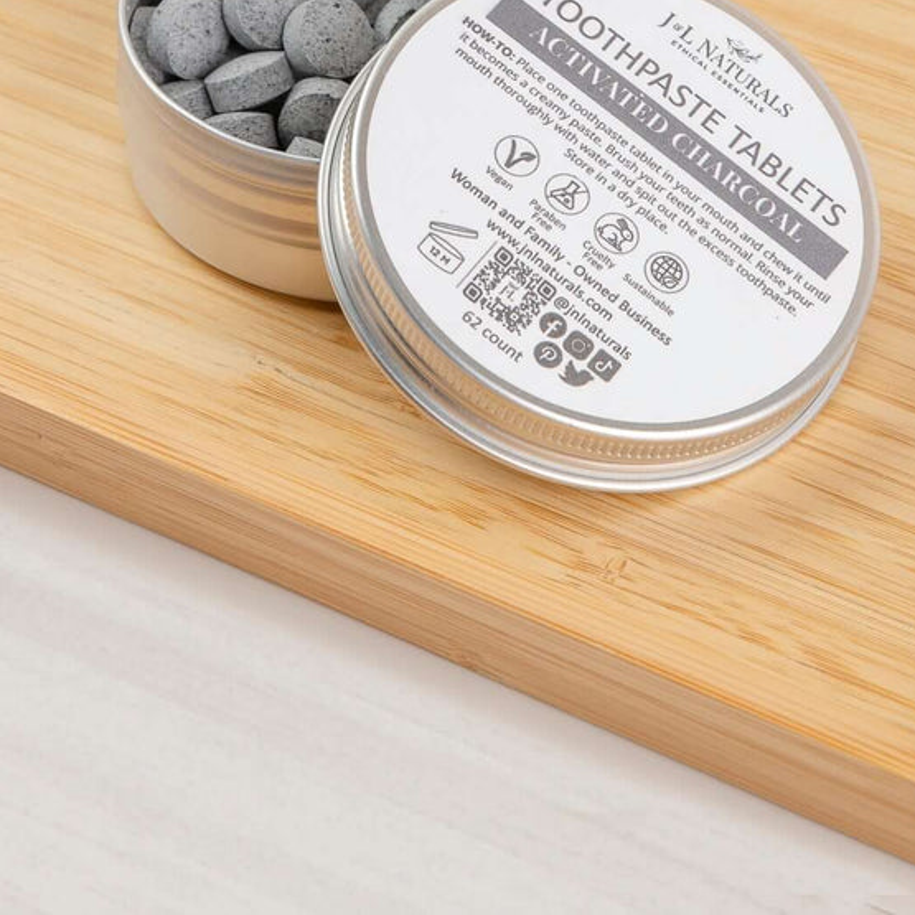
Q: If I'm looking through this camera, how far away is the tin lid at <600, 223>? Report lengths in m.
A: About 0.531m.
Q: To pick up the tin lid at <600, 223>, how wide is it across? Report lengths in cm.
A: About 7.3cm.
